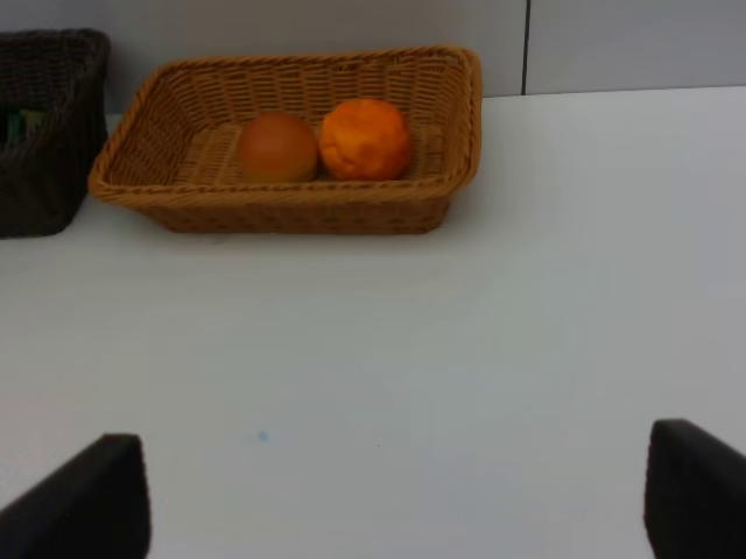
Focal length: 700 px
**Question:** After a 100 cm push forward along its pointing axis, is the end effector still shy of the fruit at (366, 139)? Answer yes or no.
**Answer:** No

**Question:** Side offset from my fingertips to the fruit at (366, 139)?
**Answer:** Left: 0.7 cm

